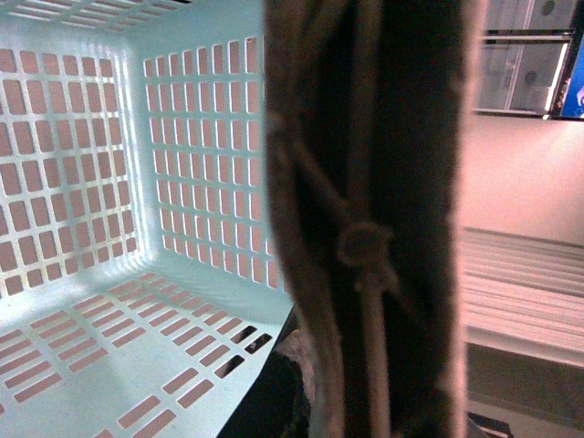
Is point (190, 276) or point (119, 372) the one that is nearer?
point (119, 372)

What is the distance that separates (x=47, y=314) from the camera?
0.286 meters

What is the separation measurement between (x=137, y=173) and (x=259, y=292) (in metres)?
0.155

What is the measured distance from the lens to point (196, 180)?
309mm

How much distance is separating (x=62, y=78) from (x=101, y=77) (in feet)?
0.097

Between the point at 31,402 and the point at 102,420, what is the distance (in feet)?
0.161

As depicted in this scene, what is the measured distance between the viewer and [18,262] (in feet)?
0.891

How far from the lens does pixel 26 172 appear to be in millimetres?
262

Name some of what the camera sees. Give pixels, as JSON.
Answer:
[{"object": "knotted white tie", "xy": [365, 247]}]

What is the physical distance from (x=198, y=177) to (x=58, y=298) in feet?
0.495

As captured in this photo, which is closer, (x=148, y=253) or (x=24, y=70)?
(x=24, y=70)

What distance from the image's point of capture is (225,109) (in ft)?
0.893

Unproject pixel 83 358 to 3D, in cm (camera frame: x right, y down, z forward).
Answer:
(-14.5, 9.3, 25.1)

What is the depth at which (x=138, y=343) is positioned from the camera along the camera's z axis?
264 mm

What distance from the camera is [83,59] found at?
0.275m

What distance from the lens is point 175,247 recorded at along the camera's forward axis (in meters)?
0.346

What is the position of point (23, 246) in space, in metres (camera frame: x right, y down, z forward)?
(-0.202, 0.017, 0.271)
